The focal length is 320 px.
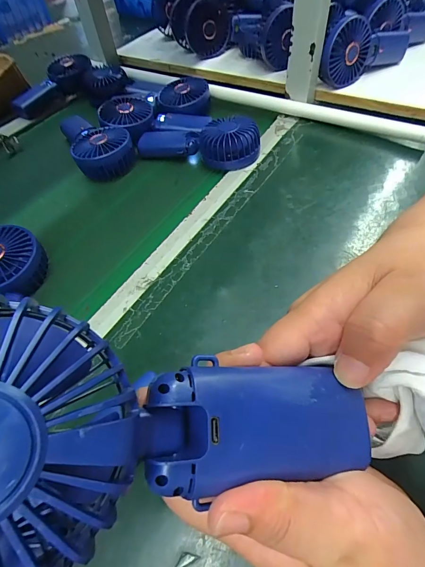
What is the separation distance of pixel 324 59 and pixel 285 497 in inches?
23.62

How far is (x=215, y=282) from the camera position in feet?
1.12

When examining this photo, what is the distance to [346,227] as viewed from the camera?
37.6 cm

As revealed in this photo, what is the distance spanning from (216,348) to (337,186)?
0.27 metres

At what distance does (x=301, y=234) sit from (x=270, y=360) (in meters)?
0.26

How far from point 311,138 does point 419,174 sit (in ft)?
0.52

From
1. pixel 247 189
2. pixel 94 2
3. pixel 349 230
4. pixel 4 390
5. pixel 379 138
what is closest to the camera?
pixel 4 390

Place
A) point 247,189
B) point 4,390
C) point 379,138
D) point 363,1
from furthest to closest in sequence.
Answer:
point 363,1 > point 379,138 > point 247,189 > point 4,390

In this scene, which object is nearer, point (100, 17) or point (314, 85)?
point (314, 85)

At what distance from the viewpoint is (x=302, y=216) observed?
1.283ft

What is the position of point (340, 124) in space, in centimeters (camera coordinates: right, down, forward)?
(20.0, -24.7, 49.8)

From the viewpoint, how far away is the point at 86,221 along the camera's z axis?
425 mm

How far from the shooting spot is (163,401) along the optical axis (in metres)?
0.11

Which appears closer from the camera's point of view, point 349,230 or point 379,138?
point 349,230

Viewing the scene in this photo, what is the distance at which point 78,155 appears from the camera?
1.483ft

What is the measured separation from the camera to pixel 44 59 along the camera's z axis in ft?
2.54

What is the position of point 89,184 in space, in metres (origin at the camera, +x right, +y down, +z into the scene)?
(-0.180, -0.145, 0.469)

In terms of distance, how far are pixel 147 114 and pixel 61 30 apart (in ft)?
2.07

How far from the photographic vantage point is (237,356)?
13.9 cm

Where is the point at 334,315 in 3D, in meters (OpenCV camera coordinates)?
(0.054, 0.014, 0.142)

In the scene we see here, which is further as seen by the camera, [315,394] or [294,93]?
[294,93]

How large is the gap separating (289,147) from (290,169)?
2.07 inches

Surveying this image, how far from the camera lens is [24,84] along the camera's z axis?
60.5 centimetres
